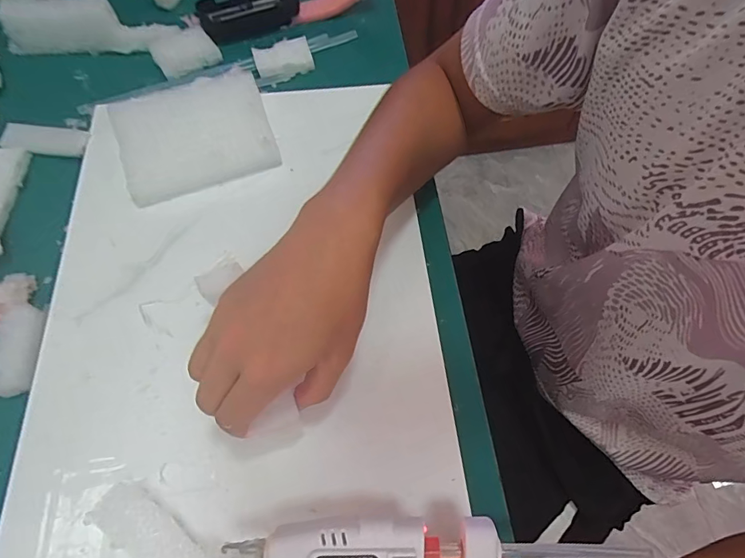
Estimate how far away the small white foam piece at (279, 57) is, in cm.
46.2
